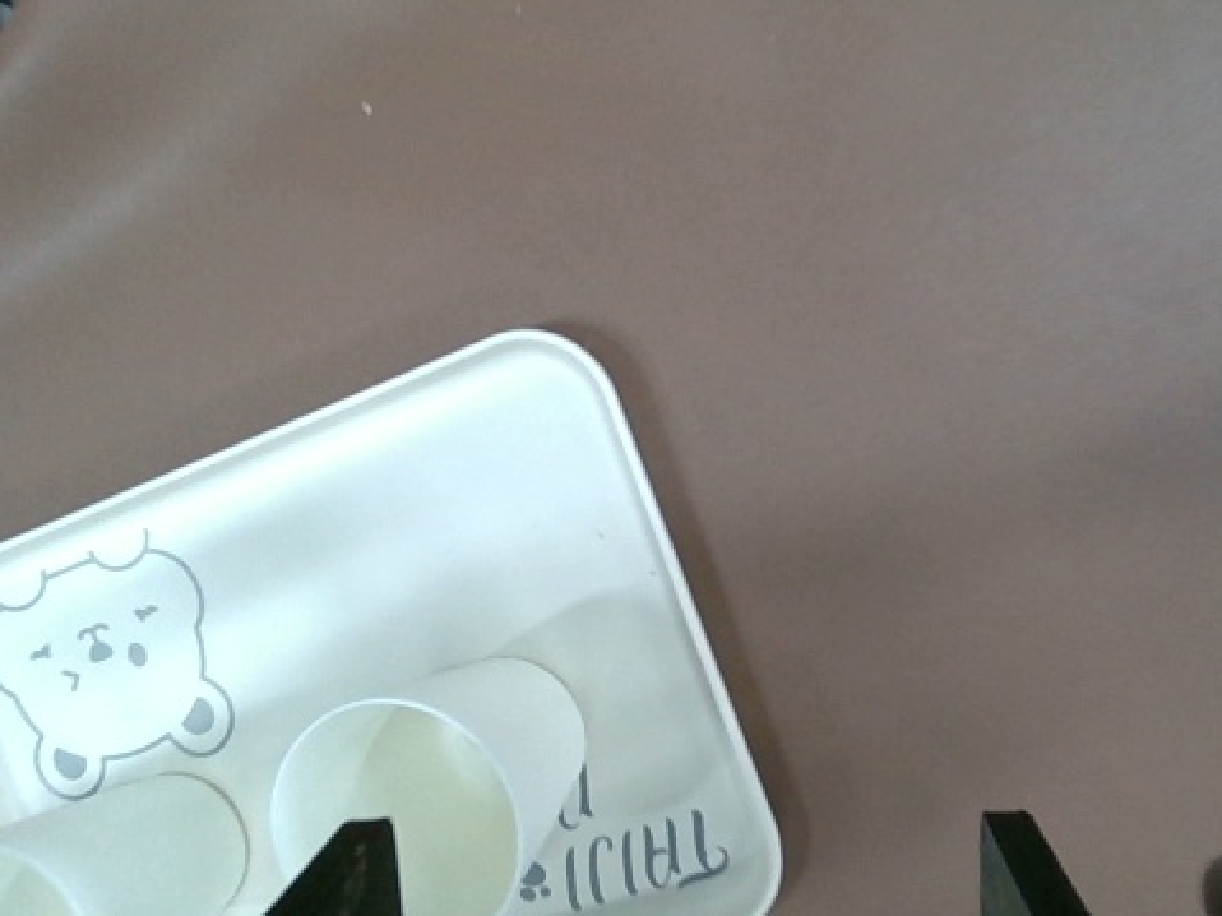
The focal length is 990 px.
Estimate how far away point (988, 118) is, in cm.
31.2
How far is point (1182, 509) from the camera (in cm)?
30.9
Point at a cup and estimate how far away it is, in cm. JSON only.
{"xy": [422, 746], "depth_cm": 33.9}
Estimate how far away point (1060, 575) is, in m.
0.318
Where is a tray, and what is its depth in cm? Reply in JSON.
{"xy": [455, 516], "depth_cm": 35.0}
